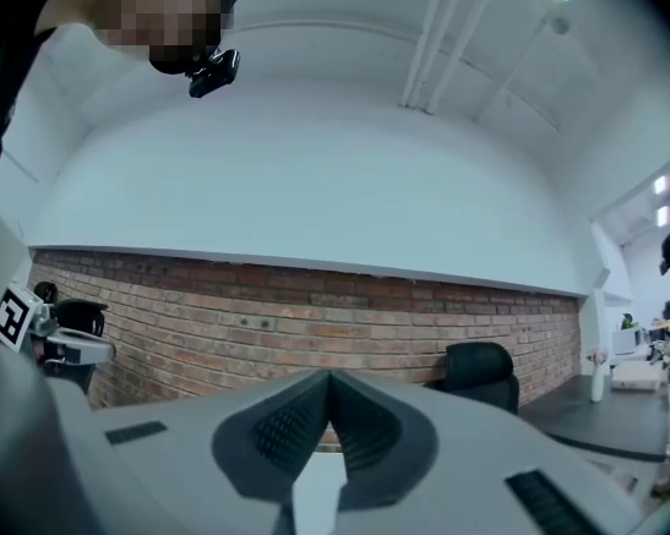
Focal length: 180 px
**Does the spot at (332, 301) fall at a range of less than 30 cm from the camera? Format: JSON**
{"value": false}

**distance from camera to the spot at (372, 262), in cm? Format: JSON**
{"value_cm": 65.5}

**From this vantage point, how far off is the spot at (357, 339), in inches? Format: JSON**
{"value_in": 27.2}

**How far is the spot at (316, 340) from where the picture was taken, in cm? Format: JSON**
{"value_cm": 67.1}

